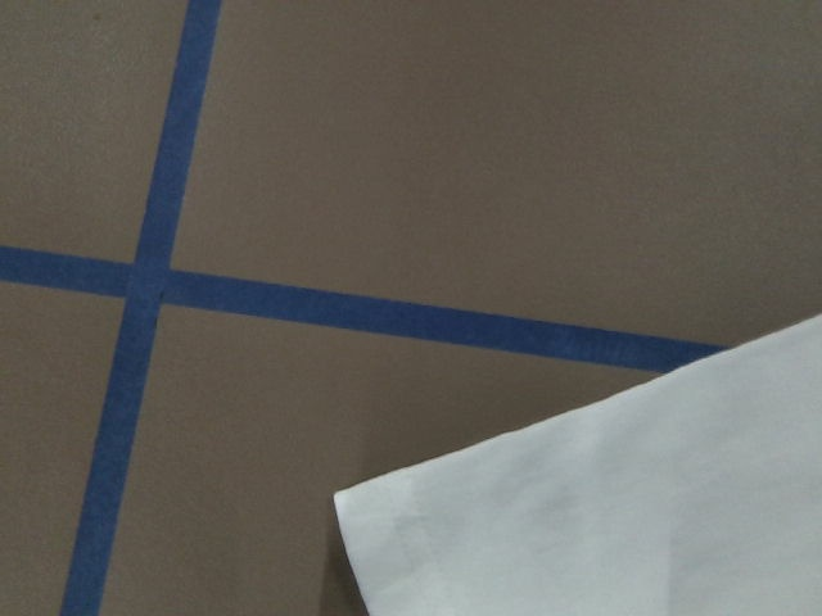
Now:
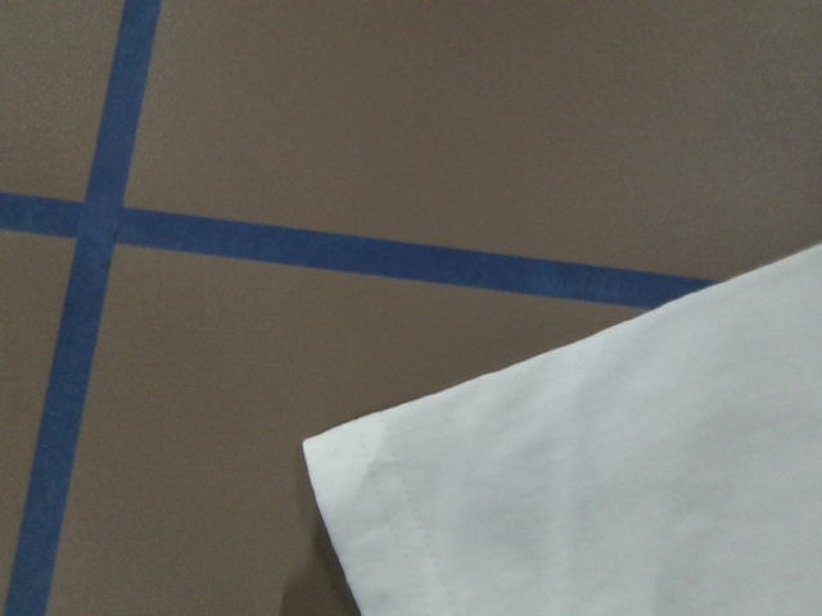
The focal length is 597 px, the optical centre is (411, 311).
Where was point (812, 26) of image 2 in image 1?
[820, 103]
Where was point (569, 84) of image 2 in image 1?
[588, 157]
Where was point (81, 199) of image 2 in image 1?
[131, 261]
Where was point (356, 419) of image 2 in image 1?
[384, 473]
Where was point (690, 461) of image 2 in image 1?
[699, 519]
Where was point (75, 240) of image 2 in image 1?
[124, 300]
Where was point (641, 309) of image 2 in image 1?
[655, 374]
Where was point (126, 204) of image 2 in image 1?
[172, 266]
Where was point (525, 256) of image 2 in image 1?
[545, 320]
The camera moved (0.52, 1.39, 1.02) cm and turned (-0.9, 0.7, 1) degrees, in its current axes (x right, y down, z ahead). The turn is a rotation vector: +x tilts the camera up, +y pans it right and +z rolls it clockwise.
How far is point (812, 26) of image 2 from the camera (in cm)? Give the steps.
In image 1: (820, 103)
Lens distortion: small
With the camera's turn undone = (820, 103) rotated by (0.9, -0.7, -1) degrees = (808, 87)
Disparity in y = 87 - 26 = 61 px
Pixels from centre = 87 - 311 = -224 px
Depth = (focal length * move down - pixels from centre * move ahead) / disparity = (597 * 1.39 - (-224) * 1.02) / 61 = (829.83 - (-228.48)) / 61 = 1058.31 / 61 = 17.3 cm
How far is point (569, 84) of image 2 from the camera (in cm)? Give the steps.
In image 1: (588, 157)
Lens distortion: small
With the camera's turn undone = (588, 157) rotated by (0.9, -0.7, -1) degrees = (578, 145)
Disparity in y = 145 - 84 = 61 px
Pixels from centre = 145 - 311 = -166 px
Depth = (focal length * move down - pixels from centre * move ahead) / disparity = (597 * 1.39 - (-166) * 1.02) / 61 = (829.83 - (-169.32)) / 61 = 999.15 / 61 = 16.4 cm
